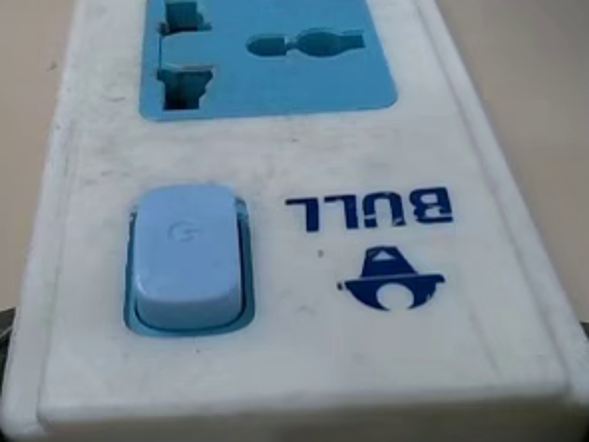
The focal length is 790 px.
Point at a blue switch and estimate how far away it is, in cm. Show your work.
Pixel: (188, 261)
Opposite edges: (128, 258), (243, 258)
Size in the image = 243 - 128 = 115 px
Actual size ≈ 1.1 cm
Distance from the camera = focal length × actual size / size in the image = 790 × 1.1 / 115 = 7.6 cm
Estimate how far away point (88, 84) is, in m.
0.104
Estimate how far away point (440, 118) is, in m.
0.095
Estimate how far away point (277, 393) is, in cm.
6.9
